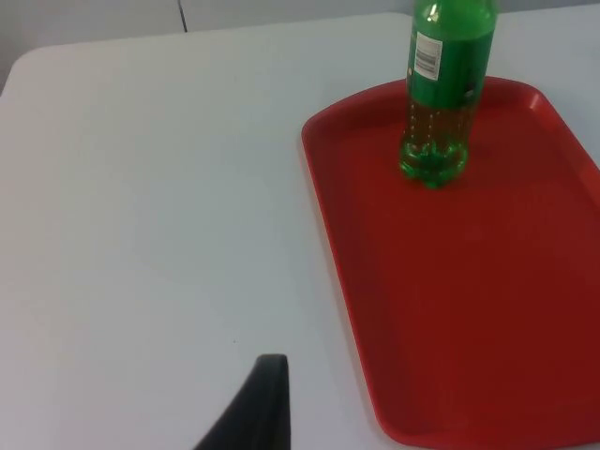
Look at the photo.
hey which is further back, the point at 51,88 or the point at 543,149 the point at 51,88
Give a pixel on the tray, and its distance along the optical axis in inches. 488,319, 17.6 inches
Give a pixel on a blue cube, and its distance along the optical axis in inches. no blue cube visible
